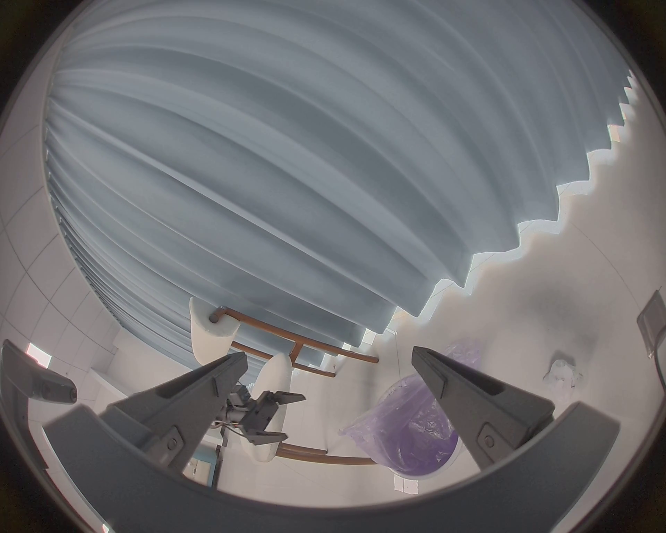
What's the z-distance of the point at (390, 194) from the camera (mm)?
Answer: 394
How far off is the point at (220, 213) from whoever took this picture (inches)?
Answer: 20.0
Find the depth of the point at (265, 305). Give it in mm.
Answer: 700
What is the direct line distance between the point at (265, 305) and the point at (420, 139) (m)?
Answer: 0.735
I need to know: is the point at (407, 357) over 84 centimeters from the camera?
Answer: no
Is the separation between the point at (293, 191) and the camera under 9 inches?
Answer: no
